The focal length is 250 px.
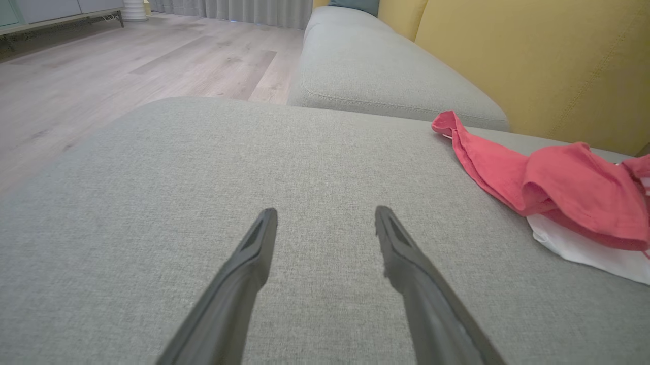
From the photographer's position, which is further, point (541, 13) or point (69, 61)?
point (69, 61)

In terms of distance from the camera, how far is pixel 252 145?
28.0 centimetres

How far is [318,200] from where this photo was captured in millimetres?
221

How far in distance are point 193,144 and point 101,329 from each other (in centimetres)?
19.2

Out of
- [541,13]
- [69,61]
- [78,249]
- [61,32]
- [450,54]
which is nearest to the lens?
[78,249]

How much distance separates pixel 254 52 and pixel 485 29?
69.39 inches

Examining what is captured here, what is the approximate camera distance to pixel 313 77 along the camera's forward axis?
0.61 meters

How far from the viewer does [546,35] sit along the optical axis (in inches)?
22.56

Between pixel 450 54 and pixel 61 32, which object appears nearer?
pixel 450 54

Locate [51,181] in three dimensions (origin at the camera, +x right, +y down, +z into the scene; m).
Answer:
(-0.255, -0.009, 0.221)

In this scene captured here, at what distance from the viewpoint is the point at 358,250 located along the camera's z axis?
18.7 centimetres

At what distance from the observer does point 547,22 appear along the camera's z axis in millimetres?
570

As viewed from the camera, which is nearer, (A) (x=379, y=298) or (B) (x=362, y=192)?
(A) (x=379, y=298)

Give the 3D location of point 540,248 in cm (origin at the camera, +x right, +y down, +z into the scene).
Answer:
(18.5, 5.0, 20.5)

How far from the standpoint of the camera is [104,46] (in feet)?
5.67

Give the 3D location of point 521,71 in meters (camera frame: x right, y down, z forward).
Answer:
(0.525, -0.317, 0.638)

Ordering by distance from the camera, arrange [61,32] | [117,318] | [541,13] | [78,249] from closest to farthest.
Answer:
[117,318]
[78,249]
[541,13]
[61,32]

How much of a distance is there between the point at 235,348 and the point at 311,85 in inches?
23.37

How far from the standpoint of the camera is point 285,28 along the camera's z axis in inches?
124.38

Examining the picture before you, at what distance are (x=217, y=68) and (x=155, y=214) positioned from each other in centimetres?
175.8

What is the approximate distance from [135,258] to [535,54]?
88.0 centimetres

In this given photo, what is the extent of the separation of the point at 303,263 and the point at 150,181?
0.16 meters

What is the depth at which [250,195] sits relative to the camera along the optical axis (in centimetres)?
21.7
